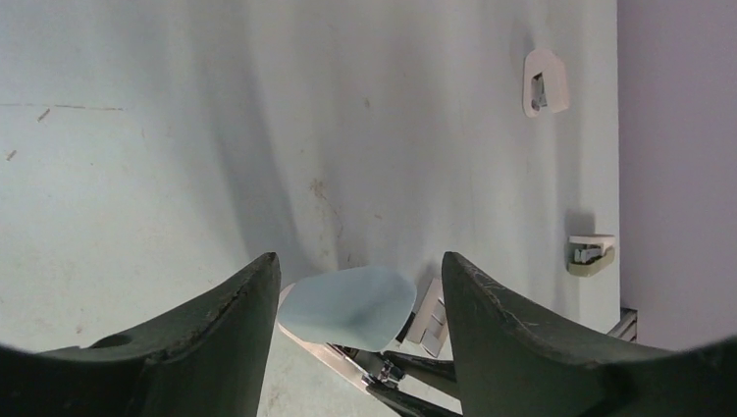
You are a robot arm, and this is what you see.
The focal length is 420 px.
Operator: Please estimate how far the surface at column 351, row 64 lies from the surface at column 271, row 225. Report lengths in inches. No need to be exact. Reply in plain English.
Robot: It's about 5 in.
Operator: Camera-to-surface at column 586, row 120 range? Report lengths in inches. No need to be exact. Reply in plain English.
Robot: Its depth is about 22 in.
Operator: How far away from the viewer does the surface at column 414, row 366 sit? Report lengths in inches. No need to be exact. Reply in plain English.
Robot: Its depth is about 10 in.
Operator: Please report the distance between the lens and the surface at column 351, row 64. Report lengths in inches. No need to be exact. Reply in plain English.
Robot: 11 in, roughly.
